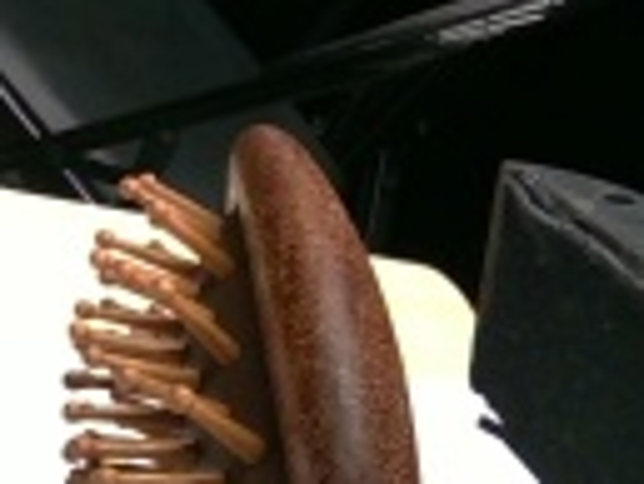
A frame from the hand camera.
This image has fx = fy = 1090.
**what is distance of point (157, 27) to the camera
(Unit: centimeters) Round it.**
107 cm

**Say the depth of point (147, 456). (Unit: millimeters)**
134 mm

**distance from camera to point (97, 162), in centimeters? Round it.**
84 cm

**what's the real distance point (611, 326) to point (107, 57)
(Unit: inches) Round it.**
36 in

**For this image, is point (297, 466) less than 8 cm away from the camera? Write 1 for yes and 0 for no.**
0

